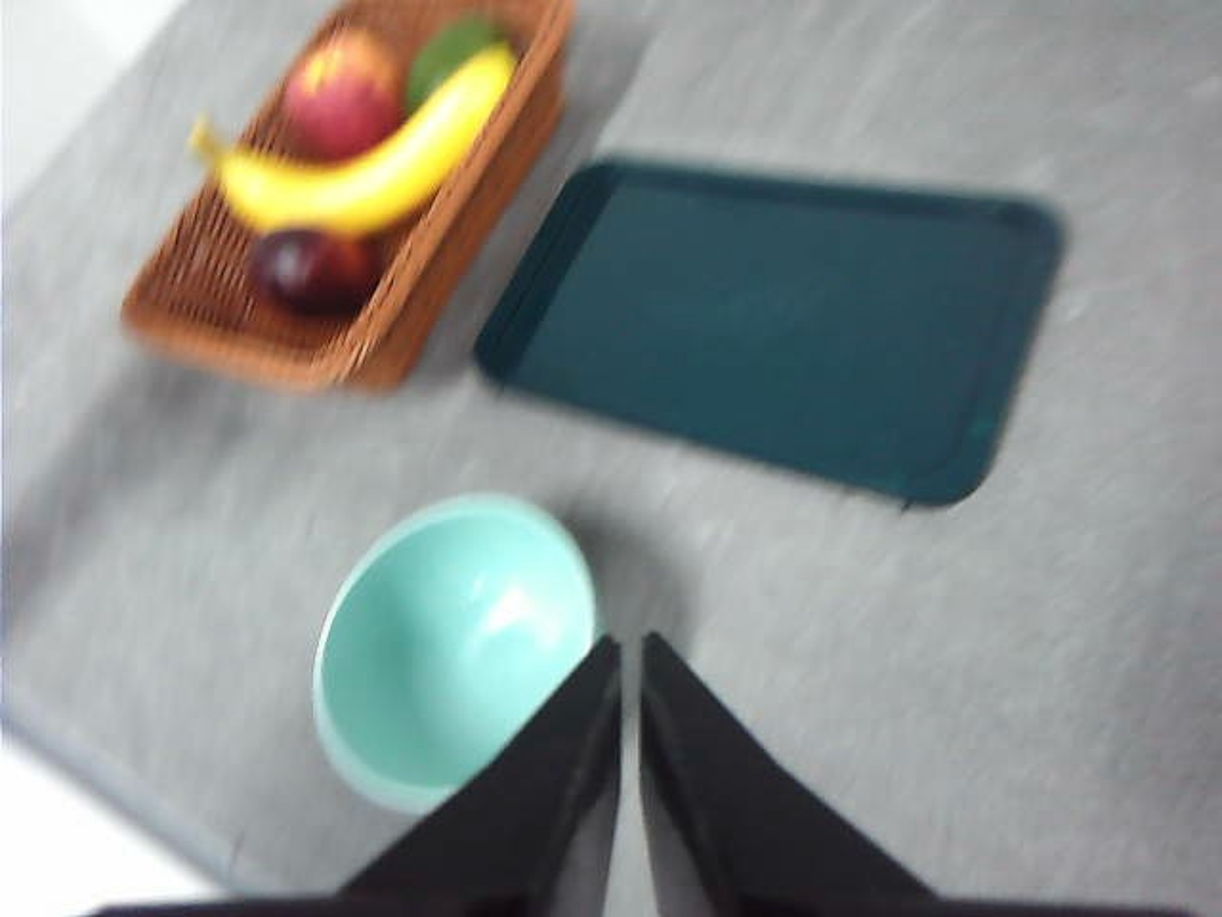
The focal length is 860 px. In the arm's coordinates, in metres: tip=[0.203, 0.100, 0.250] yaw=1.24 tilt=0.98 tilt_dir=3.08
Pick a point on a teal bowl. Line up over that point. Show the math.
Teal bowl: at (464, 616)
Going straight down, the gripper lands at: (857, 862)
Error right in the picture ≈ -0.157 m
Error up in the picture ≈ 0.102 m
Picture right, in the arm's axes = (cos(yaw), sin(yaw)) = (cos(1.24), sin(1.24)) = (0.325, 0.946)
Picture up, in the arm's axes = (-sin(yaw), cos(yaw)) = (-0.946, 0.325)
Move = error right × picture right + error up × picture up = -0.157 × (0.325, 0.946) + 0.102 × (-0.946, 0.325) = (-0.148, -0.115) m
Goal = tip + move = (0.203, 0.100) + (-0.148, -0.115) = (0.055, -0.015) m
Distance to move = √((-0.148)² + (-0.115)²) = 0.187 m
Lined up before moving (within 0.02 m)? 0.187 ≥ 0.02, so no
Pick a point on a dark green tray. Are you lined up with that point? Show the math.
Dark green tray: at (833, 333)
Going straight down, the gripper lands at: (857, 862)
Error right in the picture ≈ 0.020 m, after correcting for the viewing angle (in raw pixels, the point is left of the landing spot)
Error up in the picture ≈ 0.224 m
Picture right, in the arm's axes = (cos(yaw), sin(yaw)) = (cos(1.24), sin(1.24)) = (0.325, 0.946)
Picture up, in the arm's axes = (-sin(yaw), cos(yaw)) = (-0.946, 0.325)
Move = error right × picture right + error up × picture up = 0.020 × (0.325, 0.946) + 0.224 × (-0.946, 0.325) = (-0.205, 0.092) m
Goal = tip + move = (0.203, 0.100) + (-0.205, 0.092) = (-0.002, 0.192) m
Distance to move = √((-0.205)² + 0.092²) = 0.225 m
Lined up (within 0.02 m)? 0.225 ≥ 0.02, so no
